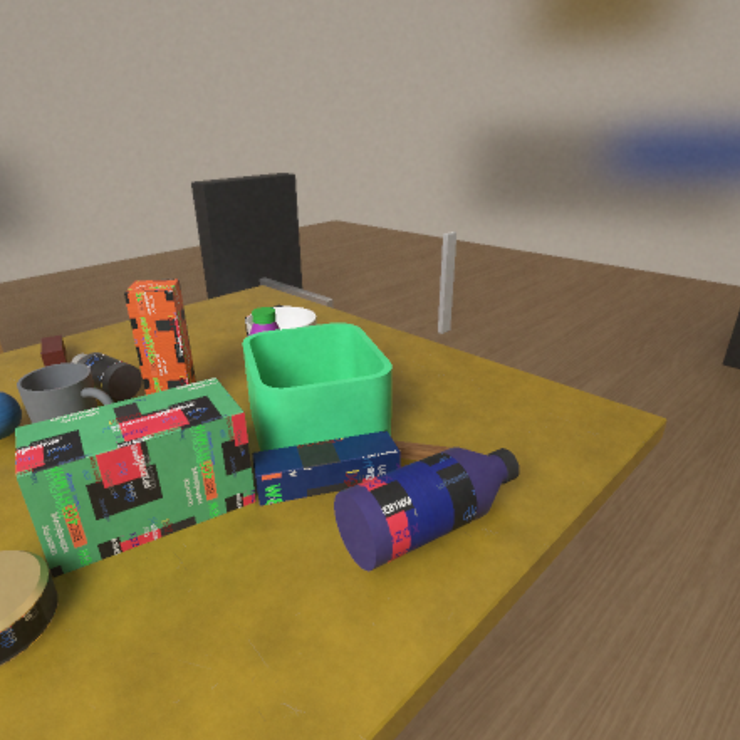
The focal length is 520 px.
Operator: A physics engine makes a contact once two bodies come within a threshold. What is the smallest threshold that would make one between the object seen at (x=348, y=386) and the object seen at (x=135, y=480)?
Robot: 3.1 cm
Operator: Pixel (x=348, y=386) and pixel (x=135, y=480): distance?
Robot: 20.8 cm
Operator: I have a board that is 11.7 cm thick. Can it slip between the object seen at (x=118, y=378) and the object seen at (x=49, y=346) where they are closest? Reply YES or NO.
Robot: NO
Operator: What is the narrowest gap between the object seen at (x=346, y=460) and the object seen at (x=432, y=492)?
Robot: 3.4 cm
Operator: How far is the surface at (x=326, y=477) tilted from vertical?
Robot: 0°
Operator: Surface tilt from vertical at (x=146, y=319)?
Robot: 0°
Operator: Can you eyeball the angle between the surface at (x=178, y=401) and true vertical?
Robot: 90°
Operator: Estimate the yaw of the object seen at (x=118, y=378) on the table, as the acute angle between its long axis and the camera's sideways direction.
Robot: 33°
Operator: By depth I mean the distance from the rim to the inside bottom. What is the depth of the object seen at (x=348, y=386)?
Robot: 8.4 cm
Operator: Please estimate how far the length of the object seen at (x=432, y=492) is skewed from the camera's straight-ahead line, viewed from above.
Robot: 58°
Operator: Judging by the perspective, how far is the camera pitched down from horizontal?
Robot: 26°
